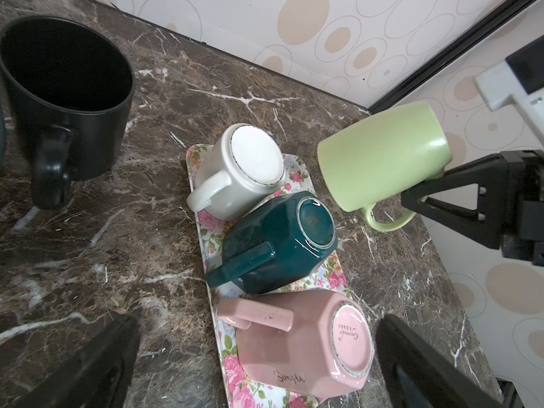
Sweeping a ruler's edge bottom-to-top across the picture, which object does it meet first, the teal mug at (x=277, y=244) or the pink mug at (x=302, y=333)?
the pink mug
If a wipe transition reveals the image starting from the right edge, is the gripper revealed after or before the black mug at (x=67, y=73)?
before
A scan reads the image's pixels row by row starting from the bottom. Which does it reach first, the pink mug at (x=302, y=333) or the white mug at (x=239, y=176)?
the pink mug
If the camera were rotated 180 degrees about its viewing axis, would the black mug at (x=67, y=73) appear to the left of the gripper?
no
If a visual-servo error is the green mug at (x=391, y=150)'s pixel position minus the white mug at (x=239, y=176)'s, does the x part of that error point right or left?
right
